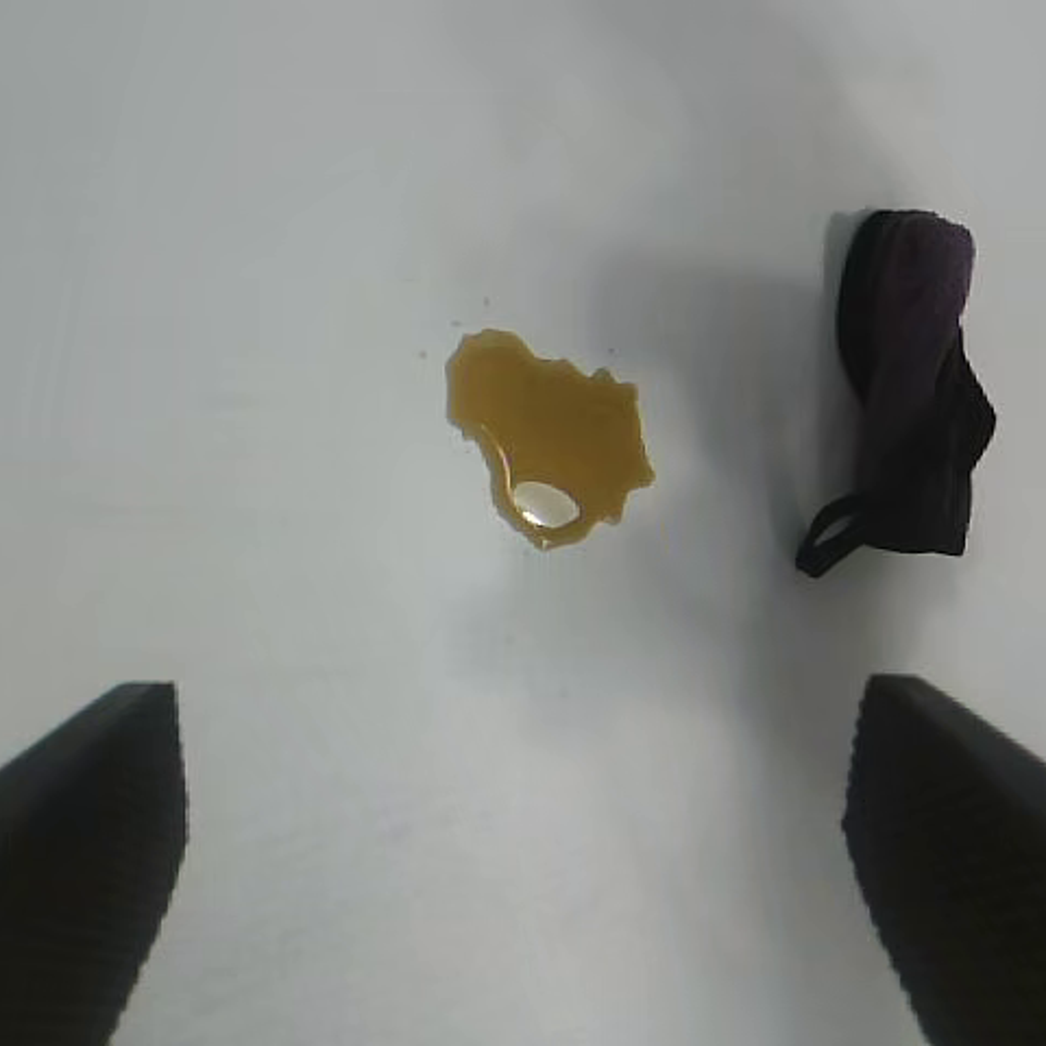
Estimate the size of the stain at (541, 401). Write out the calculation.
True span ~ 6.4 cm
Edge pixels: (504, 331), (605, 519)
Span in pixels = sqrt((605 - 504)**2 + (519 - 331)**2) = 213 px
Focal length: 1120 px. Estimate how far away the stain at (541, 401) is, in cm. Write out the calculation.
Depth = focal length * true span / span in pixels = 1120 * 6.4 / 213 = 33.7 cm
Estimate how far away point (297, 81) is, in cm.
28.2
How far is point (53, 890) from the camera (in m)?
0.092
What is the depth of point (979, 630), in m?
0.427
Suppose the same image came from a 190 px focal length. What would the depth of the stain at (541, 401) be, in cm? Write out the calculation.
Depth = focal length * true span / span in pixels = 190 * 6.4 / 213 = 5.7 cm
